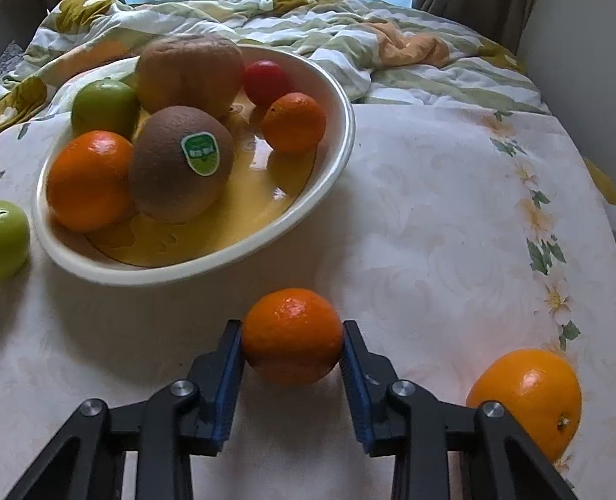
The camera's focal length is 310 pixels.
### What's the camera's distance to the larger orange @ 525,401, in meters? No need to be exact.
About 0.08 meters

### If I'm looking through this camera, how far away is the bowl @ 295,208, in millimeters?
About 125 millimeters

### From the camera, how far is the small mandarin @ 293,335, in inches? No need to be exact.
About 4 inches

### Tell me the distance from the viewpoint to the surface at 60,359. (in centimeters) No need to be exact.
About 12 centimeters

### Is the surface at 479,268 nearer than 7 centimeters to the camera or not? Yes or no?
No

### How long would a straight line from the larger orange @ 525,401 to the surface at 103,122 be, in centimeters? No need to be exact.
About 25 centimeters

